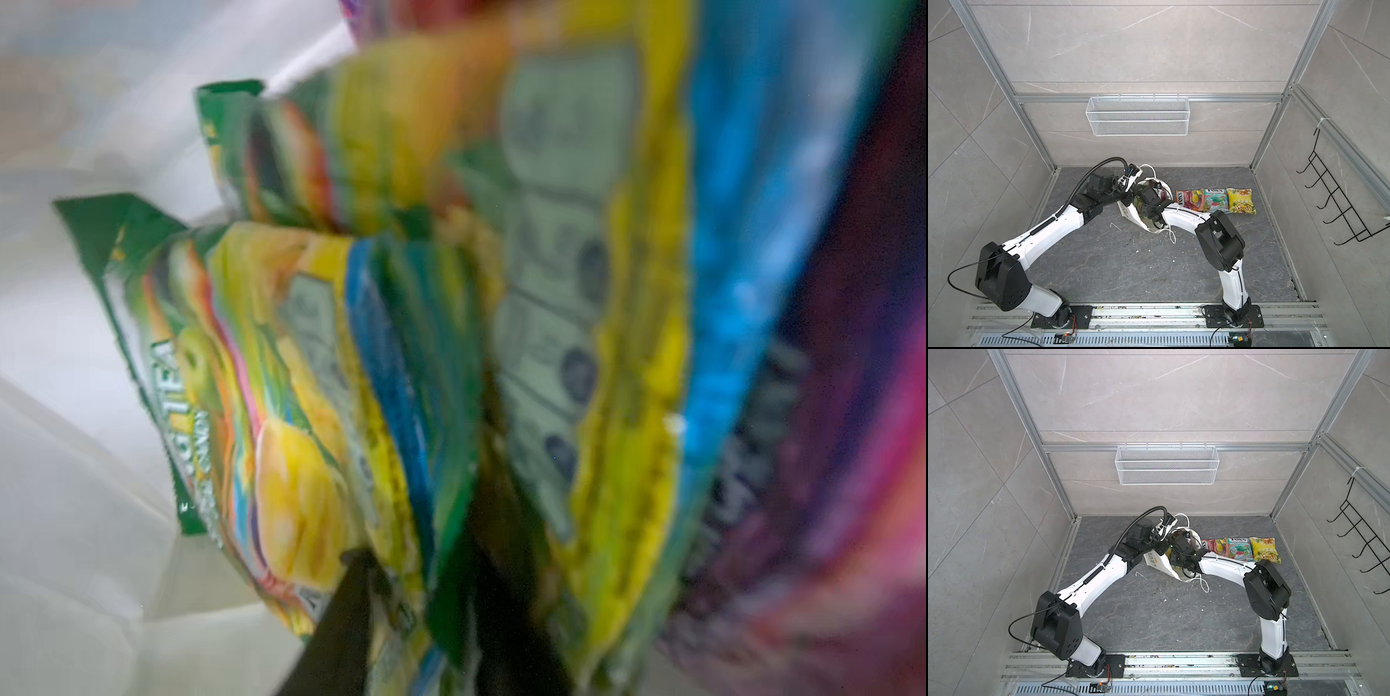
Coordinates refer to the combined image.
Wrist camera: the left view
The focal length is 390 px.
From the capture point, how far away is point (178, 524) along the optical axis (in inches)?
6.68

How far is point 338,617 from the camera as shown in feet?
0.23

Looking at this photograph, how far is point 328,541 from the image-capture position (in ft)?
0.34

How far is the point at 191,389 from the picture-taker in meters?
0.11

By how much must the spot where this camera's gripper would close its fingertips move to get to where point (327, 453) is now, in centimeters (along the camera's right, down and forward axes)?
(-2.3, -2.6, 0.1)

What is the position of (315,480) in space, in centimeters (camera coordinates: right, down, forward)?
(-4.0, 3.4, 10.2)

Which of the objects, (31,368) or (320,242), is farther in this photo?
(31,368)

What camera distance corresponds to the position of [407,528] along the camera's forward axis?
7.2 cm

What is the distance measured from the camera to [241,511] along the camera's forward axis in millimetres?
119

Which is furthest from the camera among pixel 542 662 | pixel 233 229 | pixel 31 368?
pixel 31 368

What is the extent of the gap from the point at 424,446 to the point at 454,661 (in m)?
0.04

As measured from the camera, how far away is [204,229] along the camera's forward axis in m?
0.10

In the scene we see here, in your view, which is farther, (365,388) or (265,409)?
(265,409)

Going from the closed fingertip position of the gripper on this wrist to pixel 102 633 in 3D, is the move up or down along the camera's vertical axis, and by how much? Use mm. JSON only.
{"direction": "down", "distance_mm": 49}

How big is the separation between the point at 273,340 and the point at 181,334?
4.0 centimetres

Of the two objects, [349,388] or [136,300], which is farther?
[136,300]

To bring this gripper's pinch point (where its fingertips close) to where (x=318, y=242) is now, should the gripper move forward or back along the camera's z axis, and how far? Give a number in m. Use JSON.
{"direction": "back", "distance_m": 0.022}

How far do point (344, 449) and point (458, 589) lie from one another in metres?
0.03

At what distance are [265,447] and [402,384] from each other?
0.07 m

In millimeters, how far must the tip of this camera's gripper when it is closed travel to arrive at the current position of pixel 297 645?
94

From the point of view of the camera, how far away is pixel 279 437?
104 mm

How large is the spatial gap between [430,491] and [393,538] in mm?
13

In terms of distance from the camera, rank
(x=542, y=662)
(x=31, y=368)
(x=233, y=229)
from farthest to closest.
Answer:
(x=31, y=368) → (x=233, y=229) → (x=542, y=662)

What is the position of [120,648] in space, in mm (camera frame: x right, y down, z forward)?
(-128, 106, 132)

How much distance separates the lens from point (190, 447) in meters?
0.12

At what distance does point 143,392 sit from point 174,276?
50 mm

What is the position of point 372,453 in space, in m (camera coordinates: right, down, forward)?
(-0.017, 0.018, 0.071)
